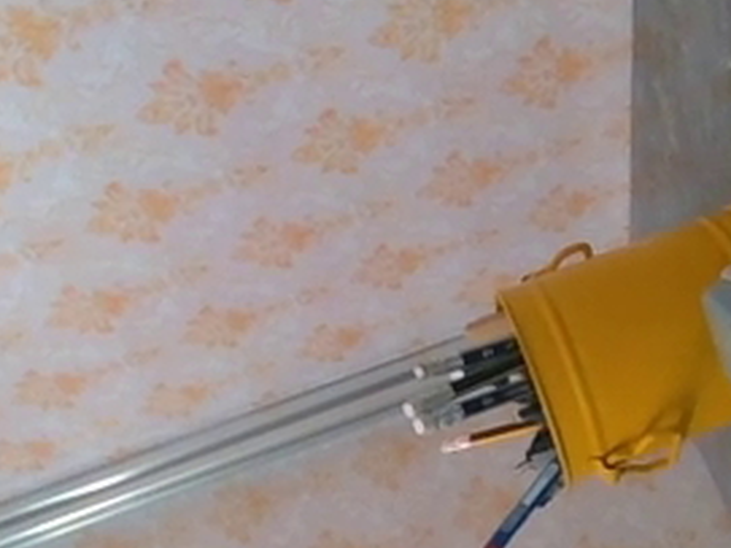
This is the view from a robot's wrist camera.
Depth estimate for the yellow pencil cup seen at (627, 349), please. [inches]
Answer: 16.4in
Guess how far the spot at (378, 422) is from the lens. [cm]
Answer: 85.0cm
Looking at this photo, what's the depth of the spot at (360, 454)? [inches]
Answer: 33.3in
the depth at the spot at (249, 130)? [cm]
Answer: 58.7cm
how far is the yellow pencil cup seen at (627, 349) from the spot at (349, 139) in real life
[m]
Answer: 0.252m
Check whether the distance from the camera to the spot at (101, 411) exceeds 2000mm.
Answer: no
